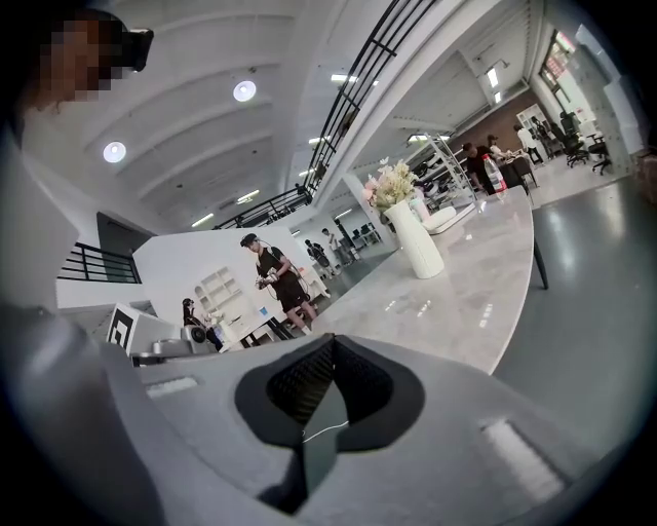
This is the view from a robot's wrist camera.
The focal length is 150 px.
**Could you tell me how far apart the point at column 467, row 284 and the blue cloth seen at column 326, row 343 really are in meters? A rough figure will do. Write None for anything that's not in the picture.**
None

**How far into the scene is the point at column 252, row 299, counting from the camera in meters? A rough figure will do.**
3.4 meters

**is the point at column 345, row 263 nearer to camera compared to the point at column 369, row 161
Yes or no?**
no

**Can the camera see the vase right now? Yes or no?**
yes

